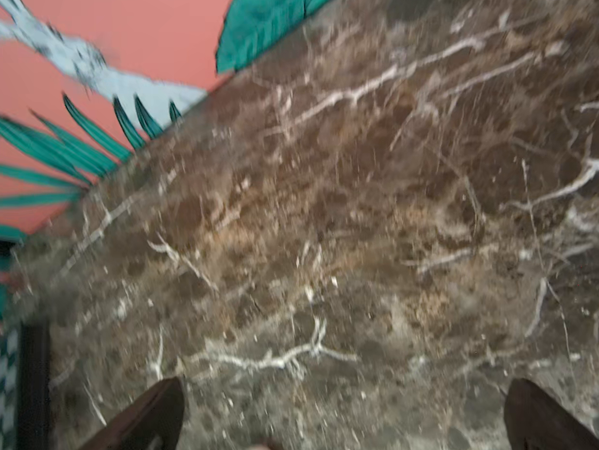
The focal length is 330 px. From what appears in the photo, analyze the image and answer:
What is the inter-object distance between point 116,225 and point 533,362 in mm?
602

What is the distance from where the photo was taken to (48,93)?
0.527 meters

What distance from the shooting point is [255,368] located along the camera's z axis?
363 mm

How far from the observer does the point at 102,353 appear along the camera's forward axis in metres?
0.525

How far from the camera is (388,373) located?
0.280 meters

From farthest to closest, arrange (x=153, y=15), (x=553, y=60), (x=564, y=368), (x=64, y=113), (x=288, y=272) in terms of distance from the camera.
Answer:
(x=64, y=113), (x=153, y=15), (x=288, y=272), (x=553, y=60), (x=564, y=368)

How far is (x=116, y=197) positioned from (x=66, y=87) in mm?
170

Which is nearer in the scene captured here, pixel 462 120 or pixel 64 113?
pixel 462 120

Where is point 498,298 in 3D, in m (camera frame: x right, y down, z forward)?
(0.157, 0.054, 0.241)

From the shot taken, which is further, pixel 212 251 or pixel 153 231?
pixel 153 231

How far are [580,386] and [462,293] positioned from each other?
92 millimetres

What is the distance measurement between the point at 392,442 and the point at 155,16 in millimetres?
534

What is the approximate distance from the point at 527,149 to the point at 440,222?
0.091 meters

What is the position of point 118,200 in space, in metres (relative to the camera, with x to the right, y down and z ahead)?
(-0.302, -0.041, 0.601)

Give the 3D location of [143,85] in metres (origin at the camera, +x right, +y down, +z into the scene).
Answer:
(-0.240, -0.206, 0.539)

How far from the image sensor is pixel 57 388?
0.573 meters

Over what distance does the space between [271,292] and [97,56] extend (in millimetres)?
401

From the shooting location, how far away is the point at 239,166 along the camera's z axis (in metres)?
0.446

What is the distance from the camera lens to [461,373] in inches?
9.72

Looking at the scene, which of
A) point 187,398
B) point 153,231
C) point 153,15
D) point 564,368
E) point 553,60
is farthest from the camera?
point 153,231

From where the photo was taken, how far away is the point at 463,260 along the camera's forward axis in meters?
0.261

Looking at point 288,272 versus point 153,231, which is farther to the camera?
point 153,231

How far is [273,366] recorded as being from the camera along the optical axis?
35.0 cm
